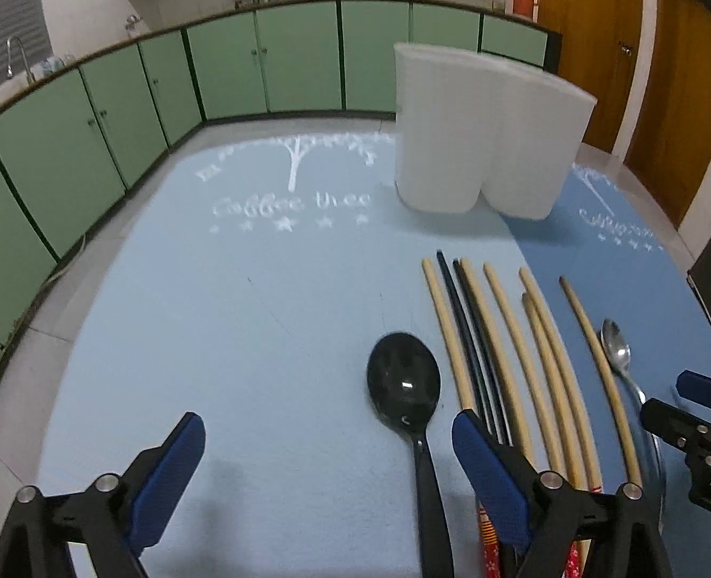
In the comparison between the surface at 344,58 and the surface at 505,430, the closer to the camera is the surface at 505,430.
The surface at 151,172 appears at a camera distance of 144cm.
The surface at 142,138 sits 128cm from the camera.
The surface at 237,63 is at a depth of 152cm.
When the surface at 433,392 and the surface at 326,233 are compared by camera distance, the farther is the surface at 326,233.
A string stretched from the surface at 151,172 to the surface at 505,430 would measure 189cm.
